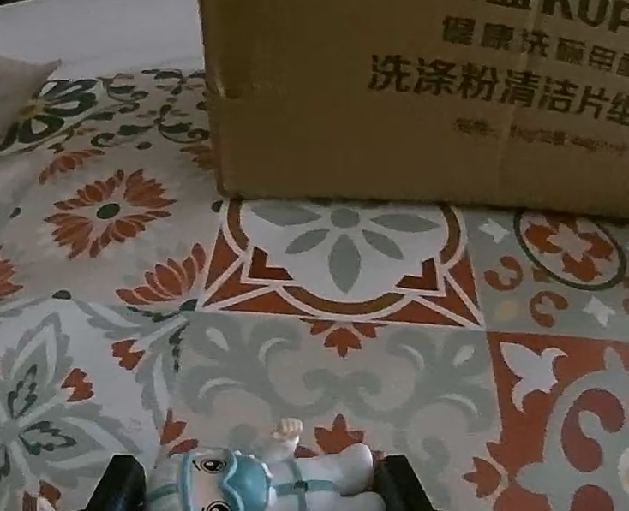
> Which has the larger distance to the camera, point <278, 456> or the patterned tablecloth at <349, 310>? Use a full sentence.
Of point <278, 456> and the patterned tablecloth at <349, 310>, the more distant from the viewpoint is the patterned tablecloth at <349, 310>.
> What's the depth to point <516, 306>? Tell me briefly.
Point <516, 306> lies at roughly 6.6 in from the camera.
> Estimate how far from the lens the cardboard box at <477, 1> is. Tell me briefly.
The cardboard box at <477, 1> sits 5.7 in from the camera.
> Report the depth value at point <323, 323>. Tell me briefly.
Looking through the camera, point <323, 323> is about 6.3 in away.
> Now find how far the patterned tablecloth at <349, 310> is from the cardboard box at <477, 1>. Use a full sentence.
A straight line from the cardboard box at <477, 1> to the patterned tablecloth at <349, 310> would be 4.2 in long.
